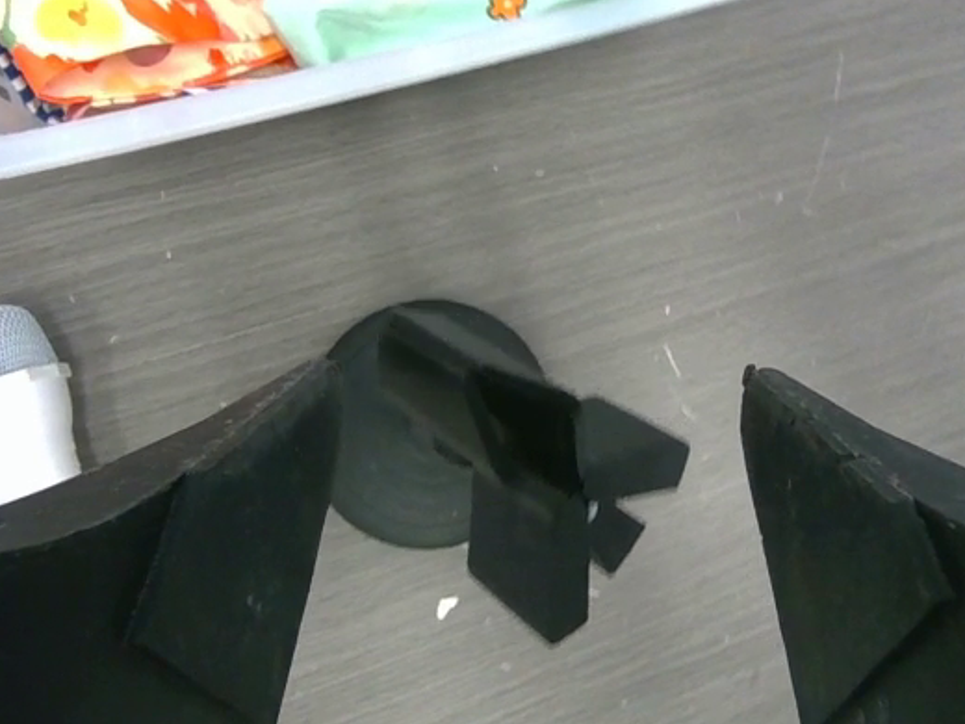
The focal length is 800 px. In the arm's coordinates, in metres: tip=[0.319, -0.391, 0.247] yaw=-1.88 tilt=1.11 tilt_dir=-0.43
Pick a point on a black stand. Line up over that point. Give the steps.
Black stand: at (490, 461)
Going straight down, the gripper lands at: (539, 386)
Offset right in the image ~ -0.010 m
Offset up in the image ~ -0.014 m
Image right, in the arm's axes = (cos(yaw), sin(yaw)) = (cos(-1.88), sin(-1.88)) = (-0.304, -0.953)
Image up, in the arm's axes = (-sin(yaw), cos(yaw)) = (0.953, -0.304)
Move = offset right * image right + offset up * image up = -0.010 * (-0.304, -0.953) + (-0.014) * (0.953, -0.304) = (-0.010, 0.014) m
Goal = tip + move = (0.319, -0.391) + (-0.010, 0.014) = (0.309, -0.377) m
Distance to move = sqrt((-0.010)**2 + 0.014**2) = 0.017 m
Lined up before the move (within 0.02 m)? 0.017 < 0.02, so yes
